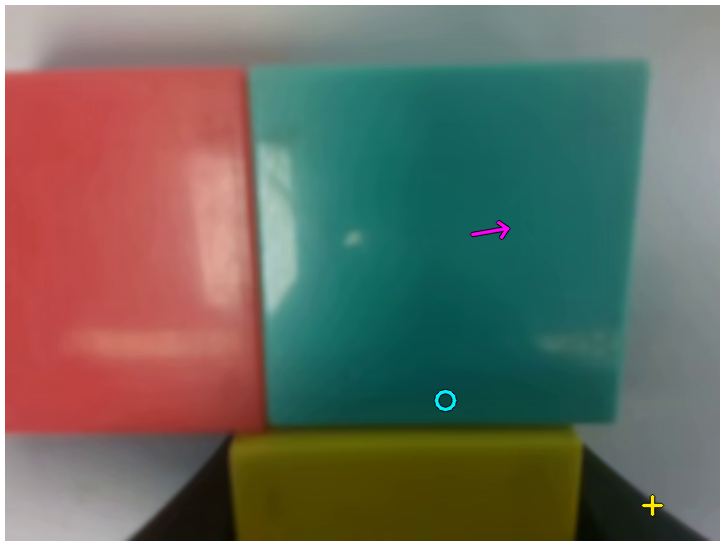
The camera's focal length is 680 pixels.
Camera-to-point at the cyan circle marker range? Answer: 8.7 cm
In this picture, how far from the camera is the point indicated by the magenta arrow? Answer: 8.0 cm
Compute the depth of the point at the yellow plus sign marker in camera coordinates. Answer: 9.9 cm
